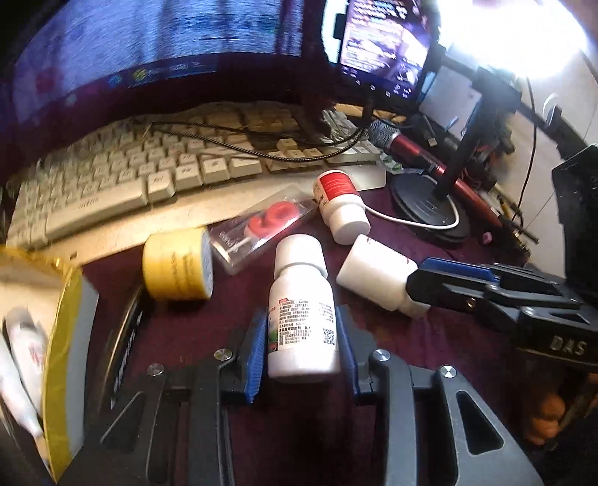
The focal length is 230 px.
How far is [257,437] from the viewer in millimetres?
89

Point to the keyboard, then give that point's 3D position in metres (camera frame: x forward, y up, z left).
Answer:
[111,175], at (0.144, 0.069, 0.168)

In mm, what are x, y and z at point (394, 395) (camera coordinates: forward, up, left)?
(54, -42, -28)

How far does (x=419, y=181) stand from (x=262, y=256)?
20.6 cm

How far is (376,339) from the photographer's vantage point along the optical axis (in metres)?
0.135

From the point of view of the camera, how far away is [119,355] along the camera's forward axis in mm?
90

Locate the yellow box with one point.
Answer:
[63,318]

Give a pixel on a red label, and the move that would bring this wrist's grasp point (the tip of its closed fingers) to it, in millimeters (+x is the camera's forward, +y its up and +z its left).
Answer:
(338, 185), offset (42, 88, -30)

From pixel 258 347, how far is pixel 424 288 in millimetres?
87

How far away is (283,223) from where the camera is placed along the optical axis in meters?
0.169

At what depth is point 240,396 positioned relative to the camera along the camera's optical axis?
63mm

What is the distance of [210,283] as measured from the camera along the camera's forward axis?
0.127 m

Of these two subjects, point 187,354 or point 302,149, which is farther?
point 302,149

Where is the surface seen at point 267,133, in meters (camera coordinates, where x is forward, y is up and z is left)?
(0.212, 0.124, 0.033)

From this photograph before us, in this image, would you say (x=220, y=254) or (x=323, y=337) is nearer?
(x=323, y=337)

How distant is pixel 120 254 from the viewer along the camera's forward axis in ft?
0.441

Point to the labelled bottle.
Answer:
(302, 292)

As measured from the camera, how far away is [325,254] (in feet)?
0.554

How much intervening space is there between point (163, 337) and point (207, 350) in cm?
2.9

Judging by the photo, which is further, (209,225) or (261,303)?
(209,225)

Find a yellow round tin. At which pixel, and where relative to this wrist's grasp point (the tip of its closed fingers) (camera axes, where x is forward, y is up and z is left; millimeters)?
[175,265], offset (-24, 28, 64)

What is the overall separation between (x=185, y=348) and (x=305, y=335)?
0.242 feet
